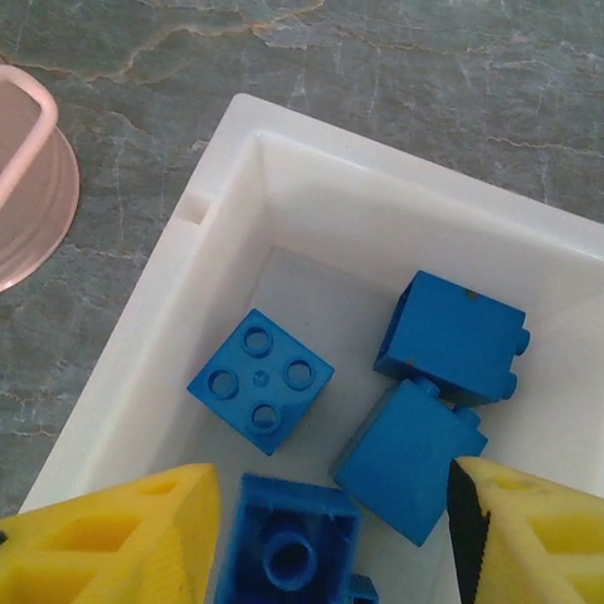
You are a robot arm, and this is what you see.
my fingertips and the blue brick at (292, 554): how far apart? Use cm. A rough figure will do. 4
